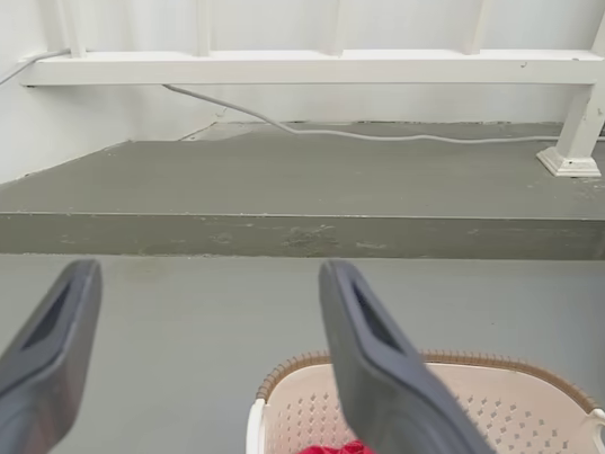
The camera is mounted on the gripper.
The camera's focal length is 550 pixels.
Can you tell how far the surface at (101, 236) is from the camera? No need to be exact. 80 centimeters
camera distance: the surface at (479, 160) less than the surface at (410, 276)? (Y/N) N
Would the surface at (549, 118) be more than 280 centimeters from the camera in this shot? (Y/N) N
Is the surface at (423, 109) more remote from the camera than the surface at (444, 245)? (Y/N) Y
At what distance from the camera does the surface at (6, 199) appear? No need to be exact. 79 centimeters
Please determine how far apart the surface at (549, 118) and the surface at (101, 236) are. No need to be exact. 86 centimeters
